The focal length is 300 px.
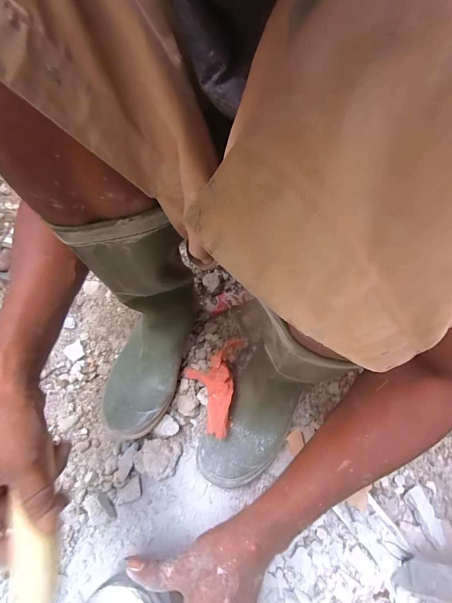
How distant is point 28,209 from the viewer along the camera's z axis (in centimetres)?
33.4

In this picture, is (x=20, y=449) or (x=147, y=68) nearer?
(x=147, y=68)

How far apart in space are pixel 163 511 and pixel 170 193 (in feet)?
1.372

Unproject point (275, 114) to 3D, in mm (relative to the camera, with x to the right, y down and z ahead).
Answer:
(12, -47, 76)

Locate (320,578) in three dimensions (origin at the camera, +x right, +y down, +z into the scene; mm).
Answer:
(116, 338, 371)

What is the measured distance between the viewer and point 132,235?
26.2 cm

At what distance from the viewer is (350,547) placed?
1.266 feet

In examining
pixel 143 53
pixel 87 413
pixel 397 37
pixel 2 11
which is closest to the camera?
pixel 397 37

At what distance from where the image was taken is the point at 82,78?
15.3 cm

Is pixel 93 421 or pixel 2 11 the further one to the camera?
pixel 93 421

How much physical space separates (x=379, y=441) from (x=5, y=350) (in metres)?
0.331

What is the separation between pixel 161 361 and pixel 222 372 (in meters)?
0.095

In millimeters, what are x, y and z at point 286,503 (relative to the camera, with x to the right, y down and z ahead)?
(57, 188, 283)

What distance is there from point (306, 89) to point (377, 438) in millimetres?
279

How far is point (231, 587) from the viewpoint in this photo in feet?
0.872

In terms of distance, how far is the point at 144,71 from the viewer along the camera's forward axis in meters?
0.154

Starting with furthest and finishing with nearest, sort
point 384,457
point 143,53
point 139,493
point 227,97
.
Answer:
point 139,493
point 384,457
point 227,97
point 143,53

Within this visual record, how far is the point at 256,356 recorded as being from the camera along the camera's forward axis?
44.6cm

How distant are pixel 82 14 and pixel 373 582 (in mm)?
572

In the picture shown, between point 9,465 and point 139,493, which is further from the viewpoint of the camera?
point 139,493

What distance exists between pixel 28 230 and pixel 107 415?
256mm

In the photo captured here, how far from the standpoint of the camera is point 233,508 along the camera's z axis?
0.421m

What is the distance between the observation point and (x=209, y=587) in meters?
0.264
